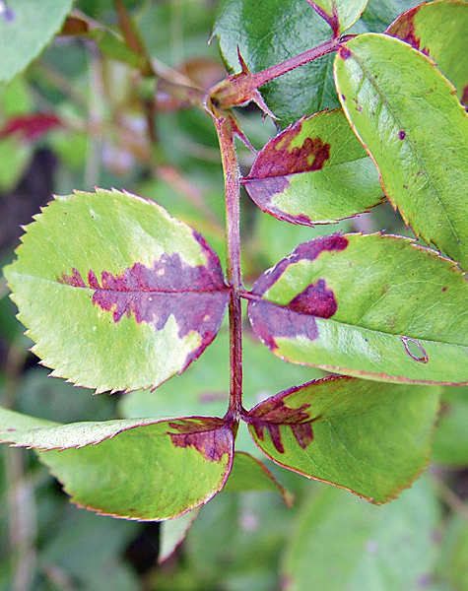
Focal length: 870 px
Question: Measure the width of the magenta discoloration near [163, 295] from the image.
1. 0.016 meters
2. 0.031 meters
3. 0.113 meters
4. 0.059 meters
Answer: 1

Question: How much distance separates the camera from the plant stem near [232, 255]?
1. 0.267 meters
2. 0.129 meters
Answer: 2

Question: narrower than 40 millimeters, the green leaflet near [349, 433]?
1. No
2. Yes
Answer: 2

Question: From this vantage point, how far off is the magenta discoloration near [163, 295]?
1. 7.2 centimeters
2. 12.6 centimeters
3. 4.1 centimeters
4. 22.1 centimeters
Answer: 2

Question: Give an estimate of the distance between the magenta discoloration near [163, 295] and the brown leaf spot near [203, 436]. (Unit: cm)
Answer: 2.1 centimeters

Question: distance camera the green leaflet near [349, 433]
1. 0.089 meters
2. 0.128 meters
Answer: 2

